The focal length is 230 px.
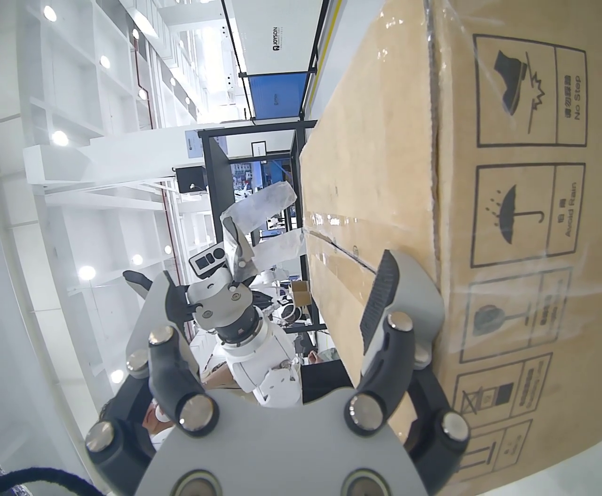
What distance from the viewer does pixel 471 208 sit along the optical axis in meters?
0.083

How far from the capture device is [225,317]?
0.884 feet

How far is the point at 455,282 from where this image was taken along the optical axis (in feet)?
0.271

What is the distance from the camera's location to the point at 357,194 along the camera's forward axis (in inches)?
5.99

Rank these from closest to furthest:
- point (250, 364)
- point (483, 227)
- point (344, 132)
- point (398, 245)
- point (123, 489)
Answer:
point (123, 489) → point (483, 227) → point (398, 245) → point (344, 132) → point (250, 364)

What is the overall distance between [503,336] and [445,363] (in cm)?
2.7

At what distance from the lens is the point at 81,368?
92.18 inches

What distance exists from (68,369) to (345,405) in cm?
353.9

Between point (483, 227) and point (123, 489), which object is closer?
point (123, 489)

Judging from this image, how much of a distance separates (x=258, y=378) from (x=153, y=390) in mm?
302

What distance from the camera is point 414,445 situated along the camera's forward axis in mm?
66

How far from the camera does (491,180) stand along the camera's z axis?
8.1 centimetres

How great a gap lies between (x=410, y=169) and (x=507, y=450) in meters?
0.151

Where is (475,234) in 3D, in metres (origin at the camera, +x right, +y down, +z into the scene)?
(0.071, -0.005, 0.084)

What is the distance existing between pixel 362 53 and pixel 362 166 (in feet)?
0.196

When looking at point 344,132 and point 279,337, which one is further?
point 279,337

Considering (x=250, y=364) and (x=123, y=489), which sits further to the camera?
(x=250, y=364)

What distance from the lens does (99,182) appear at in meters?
2.767

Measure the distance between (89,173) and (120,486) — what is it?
3.809m

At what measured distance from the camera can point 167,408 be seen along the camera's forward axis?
59mm

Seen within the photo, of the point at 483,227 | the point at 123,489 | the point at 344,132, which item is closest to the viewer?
the point at 123,489

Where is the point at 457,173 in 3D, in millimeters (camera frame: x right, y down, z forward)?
(61, -28, 81)

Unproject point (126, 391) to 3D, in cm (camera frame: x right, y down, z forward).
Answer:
(-5.2, 4.5, 7.0)
